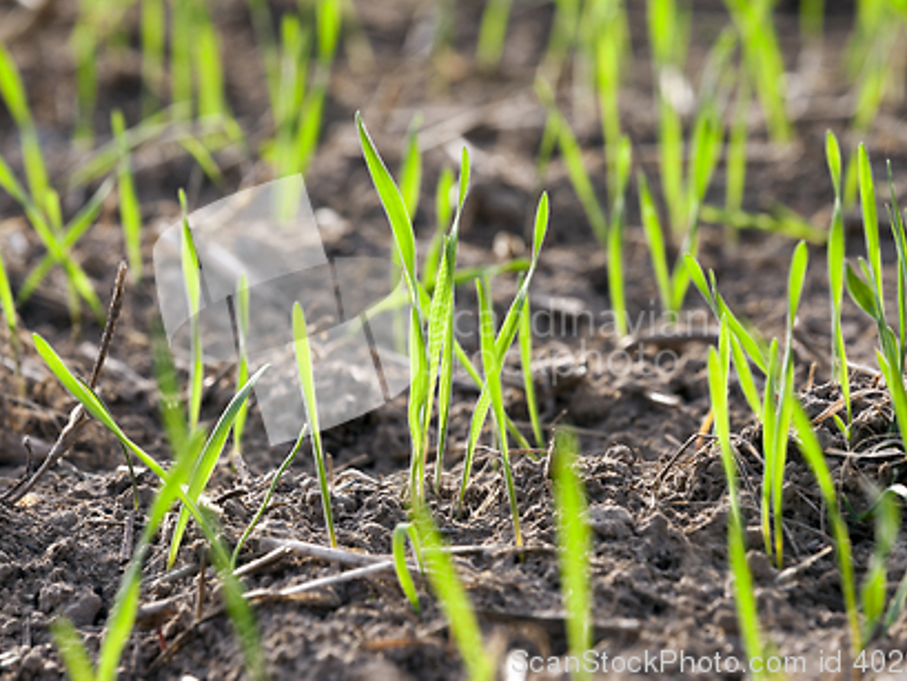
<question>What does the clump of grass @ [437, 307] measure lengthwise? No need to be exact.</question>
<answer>Best guess, 4 inches.</answer>
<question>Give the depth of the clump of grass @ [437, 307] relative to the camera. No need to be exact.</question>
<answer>The clump of grass @ [437, 307] sits about 16 inches away.</answer>
